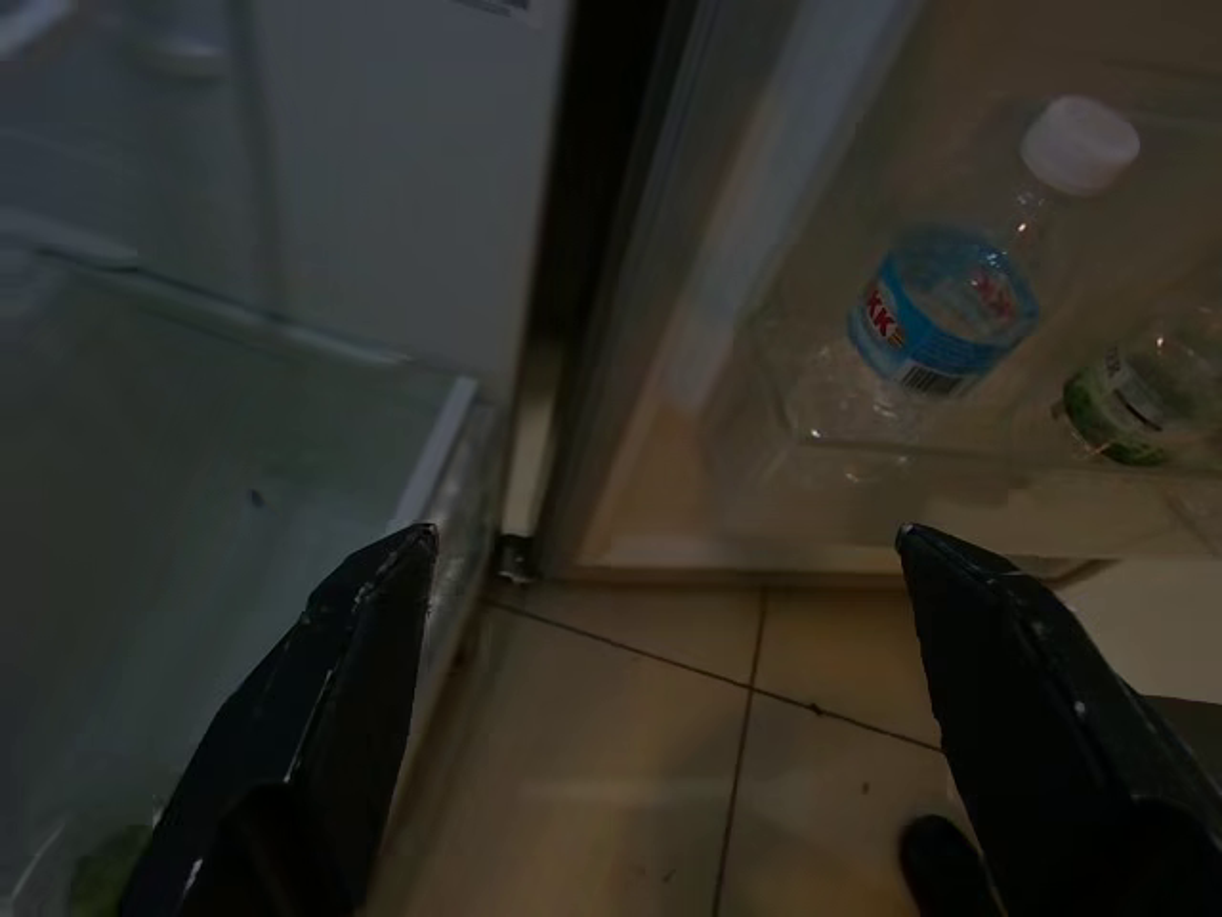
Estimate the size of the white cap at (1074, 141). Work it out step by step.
True size ≈ 2.9 cm
Edge pixels: (1043, 114), (1116, 179)
Size in the image = √((1116 − 1043)² + (179 − 114)²) = 98 px
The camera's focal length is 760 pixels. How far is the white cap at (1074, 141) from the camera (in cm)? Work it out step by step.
Depth = focal length × true size / size in the image = 760 × 2.9 / 98 = 22.5 cm
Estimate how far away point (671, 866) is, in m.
0.614
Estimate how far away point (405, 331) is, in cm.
38.3
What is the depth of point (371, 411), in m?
0.439
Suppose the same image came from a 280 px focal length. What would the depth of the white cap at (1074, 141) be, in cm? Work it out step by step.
Depth = focal length × true size / size in the image = 280 × 2.9 / 98 = 8.3 cm
